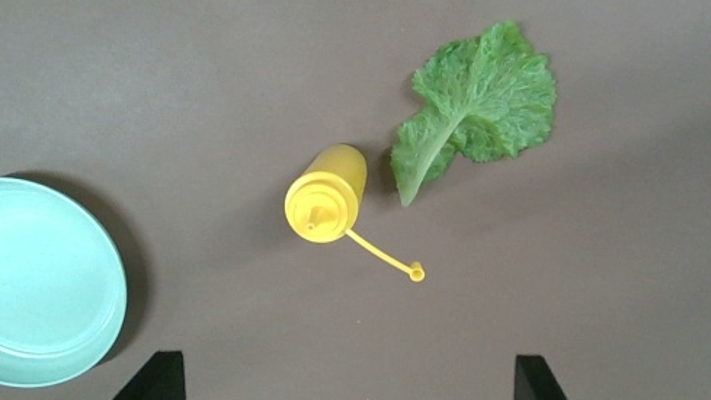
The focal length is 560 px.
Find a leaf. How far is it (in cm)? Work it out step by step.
Location: (486, 88)
Edge pixels: (398, 138), (548, 69)
Apparent size = sqrt((548 - 398)^2 + (138 - 69)^2) = 165 px
Real size ≈ 14.1 cm
Distance from the camera = focal length * real size / apparent size = 560 * 14.1 / 165 = 47.9 cm
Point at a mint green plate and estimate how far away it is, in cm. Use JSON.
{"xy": [25, 281], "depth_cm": 51.4}
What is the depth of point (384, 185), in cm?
50.5
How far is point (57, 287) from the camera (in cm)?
51.4
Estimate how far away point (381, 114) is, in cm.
49.3
